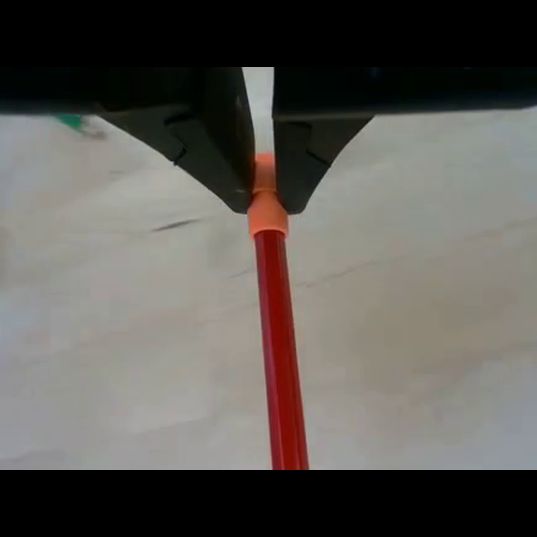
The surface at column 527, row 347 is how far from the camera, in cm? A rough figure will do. Maybe 13cm.
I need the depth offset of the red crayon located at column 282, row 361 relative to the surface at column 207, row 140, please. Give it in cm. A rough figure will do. About 2cm further away.
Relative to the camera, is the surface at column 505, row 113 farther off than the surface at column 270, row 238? Yes.
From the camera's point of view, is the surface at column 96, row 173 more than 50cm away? No.
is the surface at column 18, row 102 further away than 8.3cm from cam No.
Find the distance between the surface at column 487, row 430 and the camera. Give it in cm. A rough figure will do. Approximately 13cm.
